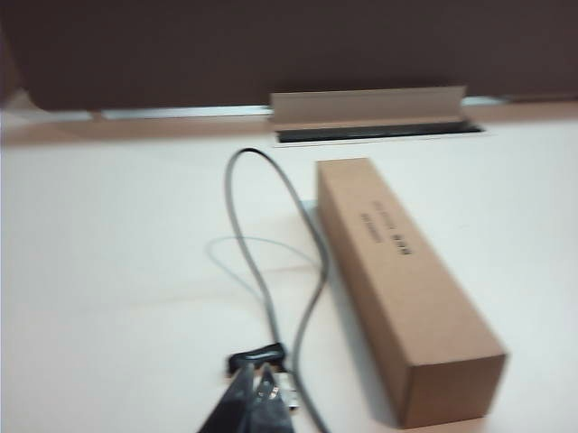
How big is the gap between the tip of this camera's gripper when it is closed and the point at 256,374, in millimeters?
239

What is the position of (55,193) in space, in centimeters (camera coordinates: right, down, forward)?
(-31.6, -3.2, 54.0)

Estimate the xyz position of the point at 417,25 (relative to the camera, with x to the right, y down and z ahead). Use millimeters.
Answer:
(209, -332, 713)

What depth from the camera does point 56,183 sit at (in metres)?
0.56

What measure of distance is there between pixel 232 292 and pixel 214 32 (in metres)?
0.48

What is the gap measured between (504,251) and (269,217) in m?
0.27

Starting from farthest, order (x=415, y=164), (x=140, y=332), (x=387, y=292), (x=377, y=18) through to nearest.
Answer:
(x=377, y=18) > (x=415, y=164) > (x=140, y=332) > (x=387, y=292)

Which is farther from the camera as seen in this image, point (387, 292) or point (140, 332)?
point (140, 332)

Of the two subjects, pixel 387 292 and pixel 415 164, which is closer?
pixel 387 292

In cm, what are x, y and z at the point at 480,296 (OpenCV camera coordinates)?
(17.5, 7.5, 39.2)

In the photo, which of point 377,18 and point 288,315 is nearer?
point 288,315

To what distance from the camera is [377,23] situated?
27.61 inches

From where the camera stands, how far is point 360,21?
0.69 m

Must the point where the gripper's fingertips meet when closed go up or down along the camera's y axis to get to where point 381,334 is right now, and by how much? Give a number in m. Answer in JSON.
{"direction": "down", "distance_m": 0.047}

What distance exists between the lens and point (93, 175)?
581 millimetres

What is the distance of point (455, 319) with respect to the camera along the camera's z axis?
0.918 ft

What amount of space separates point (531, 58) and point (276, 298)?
720 millimetres

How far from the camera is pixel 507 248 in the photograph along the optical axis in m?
0.45

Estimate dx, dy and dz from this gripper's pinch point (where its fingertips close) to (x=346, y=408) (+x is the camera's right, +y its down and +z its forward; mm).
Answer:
(45, 100, 202)

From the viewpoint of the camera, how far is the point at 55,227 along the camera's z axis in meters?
0.48

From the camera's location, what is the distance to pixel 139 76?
0.70m

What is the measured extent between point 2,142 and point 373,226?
0.64 meters

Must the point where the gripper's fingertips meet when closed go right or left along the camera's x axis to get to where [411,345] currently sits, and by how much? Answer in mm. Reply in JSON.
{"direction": "right", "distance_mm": 83}

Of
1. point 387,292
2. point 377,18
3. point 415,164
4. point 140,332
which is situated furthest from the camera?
point 377,18

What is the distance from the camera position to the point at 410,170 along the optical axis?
610mm

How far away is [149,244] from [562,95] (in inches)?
33.83

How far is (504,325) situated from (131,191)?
1.511ft
